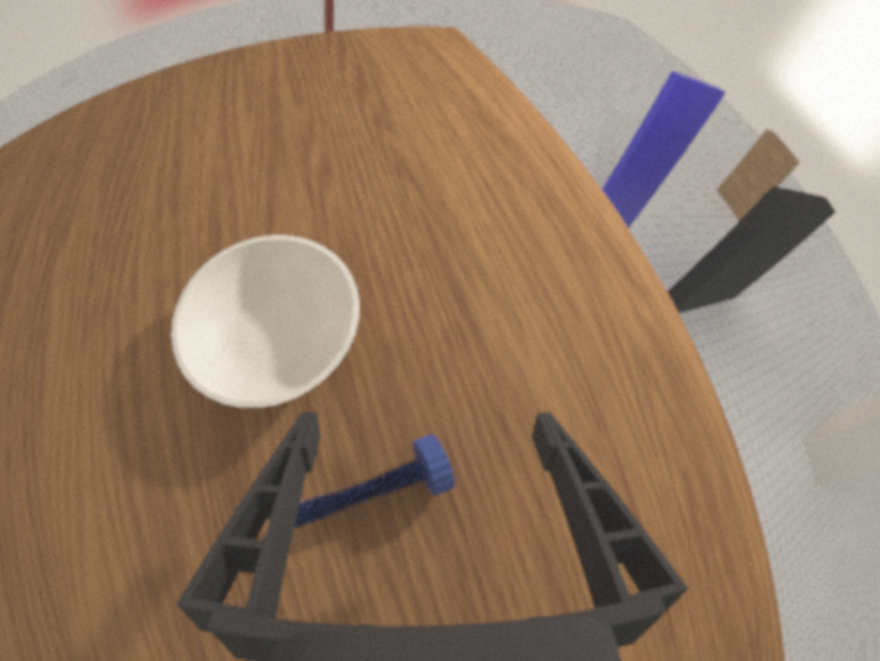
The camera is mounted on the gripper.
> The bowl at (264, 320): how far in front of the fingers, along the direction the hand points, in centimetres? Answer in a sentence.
The bowl at (264, 320) lies ahead of the gripper tips, along the gripper axis, by 8.4 cm.
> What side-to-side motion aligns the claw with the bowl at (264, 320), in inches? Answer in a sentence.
Laterally, the bowl at (264, 320) lies away from the gripper tips by 3.6 in to the left.
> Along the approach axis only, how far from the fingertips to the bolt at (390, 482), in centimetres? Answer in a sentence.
The forward distance from the fingertips along the gripper's axis to the bolt at (390, 482) is 0.6 cm.
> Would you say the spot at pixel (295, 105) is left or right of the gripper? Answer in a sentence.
Measured against the claw, the spot at pixel (295, 105) lies left.
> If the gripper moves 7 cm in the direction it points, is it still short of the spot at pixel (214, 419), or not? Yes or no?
no
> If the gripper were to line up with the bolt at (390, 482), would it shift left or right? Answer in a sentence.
To reach the bolt at (390, 482), the hand has to go left.
